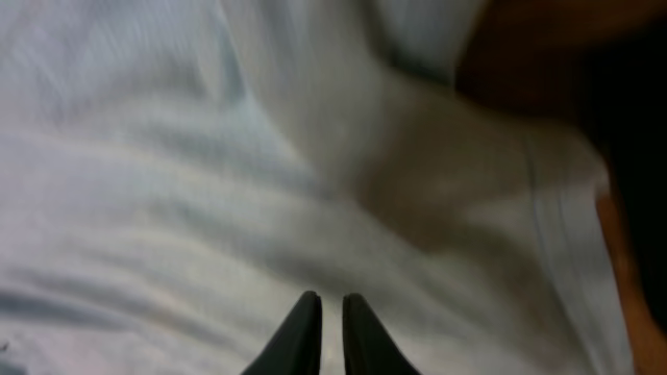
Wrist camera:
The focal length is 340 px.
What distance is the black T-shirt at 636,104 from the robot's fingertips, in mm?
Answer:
92 mm
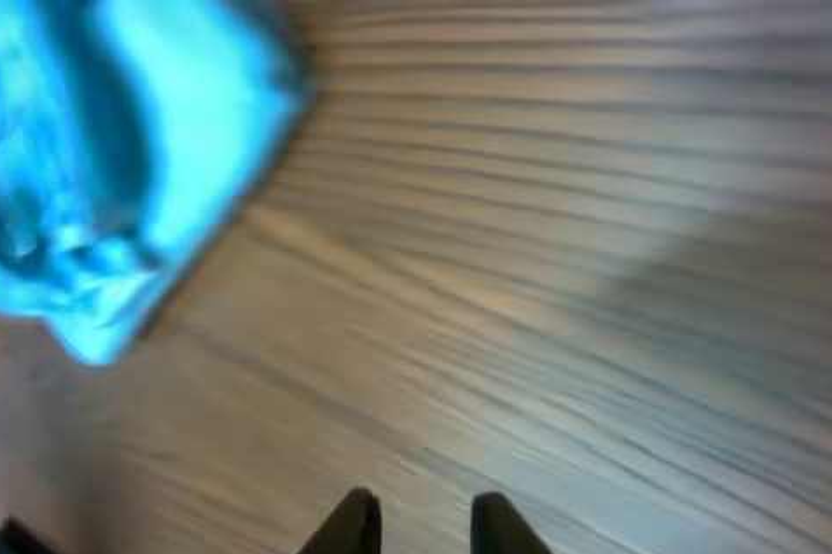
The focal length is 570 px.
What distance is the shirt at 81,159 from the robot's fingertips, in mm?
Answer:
190 mm
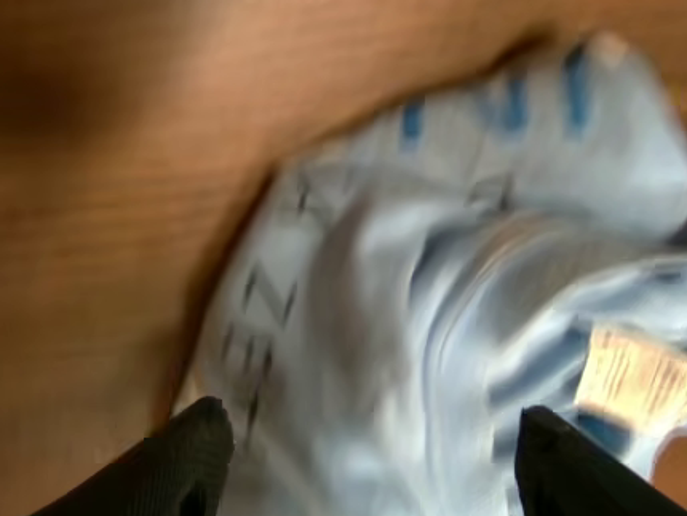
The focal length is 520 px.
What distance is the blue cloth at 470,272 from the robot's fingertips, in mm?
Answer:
62 mm
